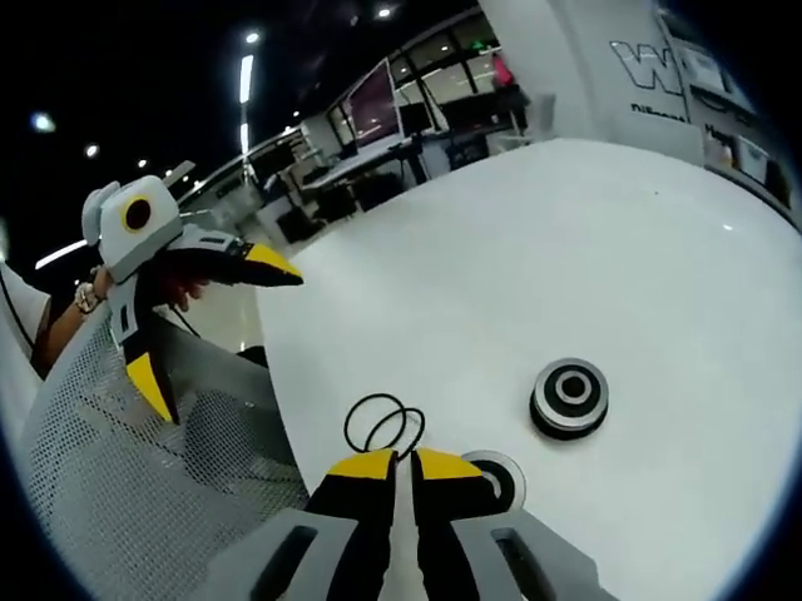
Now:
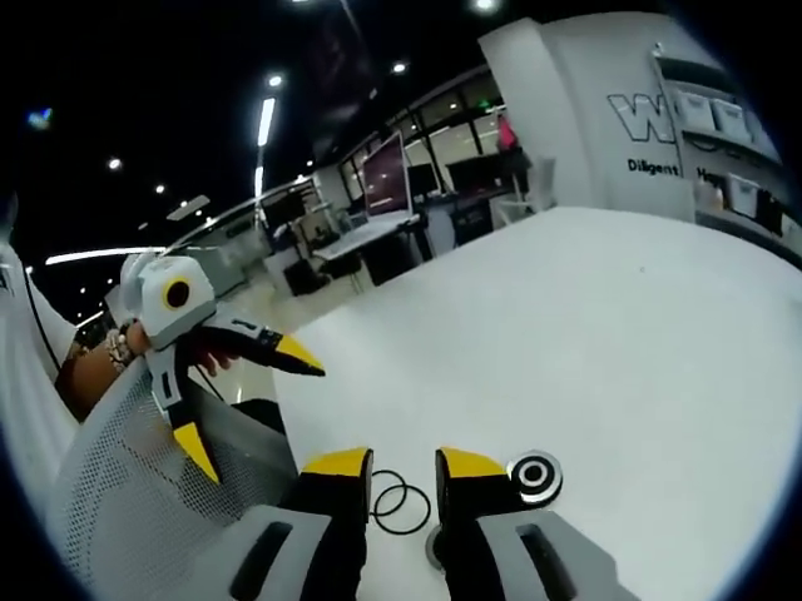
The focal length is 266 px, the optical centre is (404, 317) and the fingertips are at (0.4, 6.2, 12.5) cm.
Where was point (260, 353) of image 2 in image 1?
[228, 268]
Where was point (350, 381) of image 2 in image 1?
[340, 303]
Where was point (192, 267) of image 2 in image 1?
[154, 184]
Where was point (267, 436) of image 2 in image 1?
[247, 371]
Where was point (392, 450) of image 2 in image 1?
[391, 374]
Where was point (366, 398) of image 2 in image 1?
[358, 318]
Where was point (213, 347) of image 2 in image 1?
[181, 274]
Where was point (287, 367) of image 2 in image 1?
[261, 280]
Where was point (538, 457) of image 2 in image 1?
[580, 367]
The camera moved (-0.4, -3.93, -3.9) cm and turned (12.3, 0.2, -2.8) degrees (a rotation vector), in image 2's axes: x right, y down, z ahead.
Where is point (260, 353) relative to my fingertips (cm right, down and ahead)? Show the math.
In image 1: (228, 268)
Lens distortion: too large to triangulate
Depth by eye ≈ 21.1 cm
Right of the camera ≈ -12.9 cm
Down from the camera ≈ 3.2 cm
From the fingertips = (right, down, depth) - fingertips = (-12.9, 3.2, 21.1) - (0.4, 6.2, 12.5) = (-13.3, -3.0, 8.6) cm
Between the fingers? no
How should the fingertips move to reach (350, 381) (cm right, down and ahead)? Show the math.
In image 1: (340, 303)
Lens distortion: too large to triangulate
Depth by eye ≈ 32.8 cm
Right of the camera ≈ -7.0 cm
Down from the camera ≈ 8.2 cm
From the fingertips = (right, down, depth) - fingertips = (-7.0, 8.2, 32.8) - (0.4, 6.2, 12.5) = (-7.4, 2.0, 20.3) cm
Between the fingers? no
